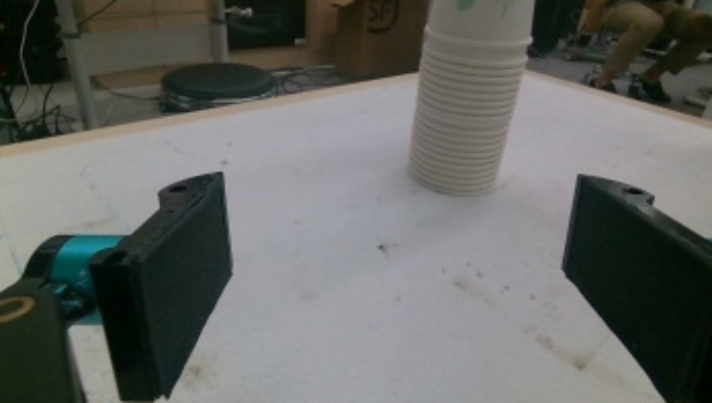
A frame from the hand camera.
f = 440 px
range to the spot at (324, 62) - 2.807 m
range to the spot at (577, 5) - 3.474 m
range to the spot at (271, 375) - 0.183 m
range to the spot at (633, 285) - 0.084 m
